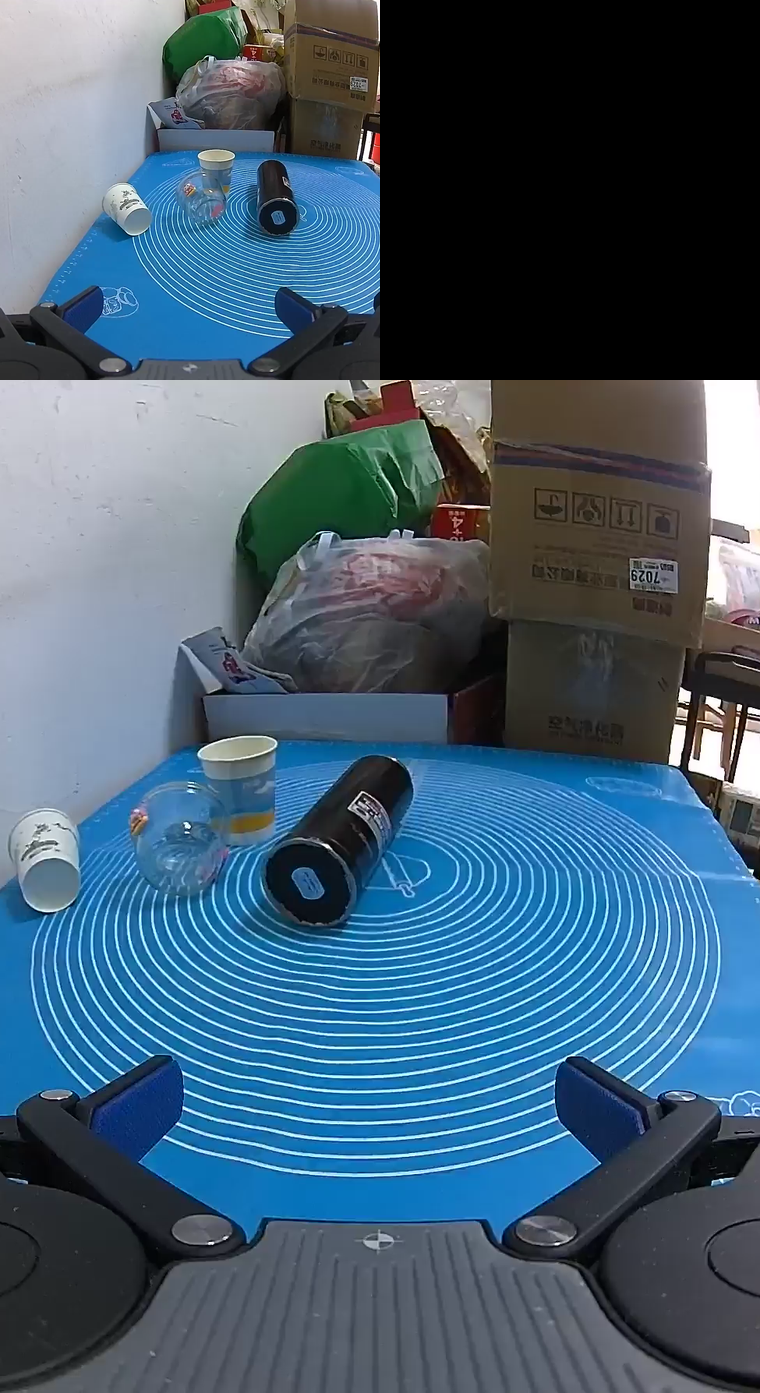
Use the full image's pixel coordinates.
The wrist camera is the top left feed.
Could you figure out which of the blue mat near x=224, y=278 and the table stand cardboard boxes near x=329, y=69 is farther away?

table stand cardboard boxes

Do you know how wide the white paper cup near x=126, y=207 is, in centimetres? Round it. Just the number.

6

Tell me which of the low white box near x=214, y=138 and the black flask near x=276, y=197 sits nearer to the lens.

black flask

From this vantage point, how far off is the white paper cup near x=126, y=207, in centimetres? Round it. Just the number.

40

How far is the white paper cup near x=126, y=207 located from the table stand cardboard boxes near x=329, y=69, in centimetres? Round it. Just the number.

64

